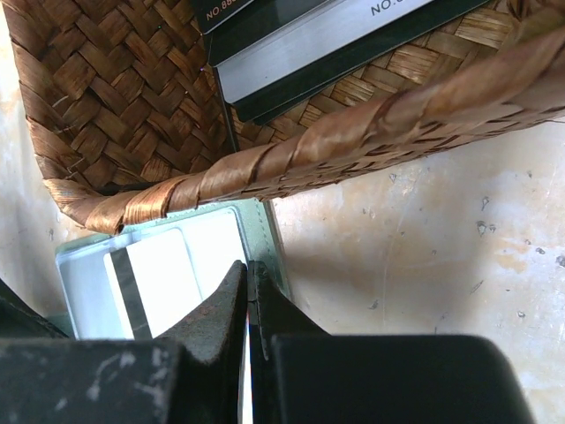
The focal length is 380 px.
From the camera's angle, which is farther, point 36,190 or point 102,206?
point 36,190

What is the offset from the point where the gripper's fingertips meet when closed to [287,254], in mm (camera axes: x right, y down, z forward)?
(14, -5, -1)

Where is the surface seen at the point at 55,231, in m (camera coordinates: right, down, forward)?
(-0.143, 0.013, 0.231)

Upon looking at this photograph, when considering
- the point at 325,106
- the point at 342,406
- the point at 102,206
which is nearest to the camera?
the point at 342,406

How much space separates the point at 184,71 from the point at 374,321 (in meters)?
0.110

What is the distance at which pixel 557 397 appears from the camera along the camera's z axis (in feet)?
0.360

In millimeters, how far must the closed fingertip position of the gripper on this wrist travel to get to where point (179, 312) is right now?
46

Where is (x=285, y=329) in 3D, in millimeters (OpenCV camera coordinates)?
(1, 25, 82)

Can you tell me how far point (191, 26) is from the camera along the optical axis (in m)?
0.139

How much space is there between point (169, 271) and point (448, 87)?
0.477ft

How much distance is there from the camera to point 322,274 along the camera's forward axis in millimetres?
141

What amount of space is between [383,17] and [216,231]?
9.5cm

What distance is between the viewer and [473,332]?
118 mm

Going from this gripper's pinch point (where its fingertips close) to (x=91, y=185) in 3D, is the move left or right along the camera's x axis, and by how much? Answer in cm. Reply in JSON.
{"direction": "left", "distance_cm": 3.1}

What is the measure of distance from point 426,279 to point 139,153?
0.095m

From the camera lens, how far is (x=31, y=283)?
0.847 feet

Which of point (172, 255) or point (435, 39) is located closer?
point (435, 39)

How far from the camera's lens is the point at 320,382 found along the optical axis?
1.25 inches

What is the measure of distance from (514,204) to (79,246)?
206mm

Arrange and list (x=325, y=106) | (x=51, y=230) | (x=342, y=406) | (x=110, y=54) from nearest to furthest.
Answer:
(x=342, y=406) → (x=110, y=54) → (x=325, y=106) → (x=51, y=230)

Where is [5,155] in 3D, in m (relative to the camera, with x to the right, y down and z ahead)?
(-0.192, -0.039, 0.251)

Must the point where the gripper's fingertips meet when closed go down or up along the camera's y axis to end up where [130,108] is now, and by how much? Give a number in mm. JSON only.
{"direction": "up", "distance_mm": 51}

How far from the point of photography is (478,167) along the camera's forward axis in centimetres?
11.2

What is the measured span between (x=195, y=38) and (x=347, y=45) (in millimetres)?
60

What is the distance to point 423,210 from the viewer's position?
0.396ft

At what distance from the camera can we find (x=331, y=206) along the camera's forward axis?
136 mm

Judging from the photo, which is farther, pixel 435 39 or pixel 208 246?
pixel 208 246
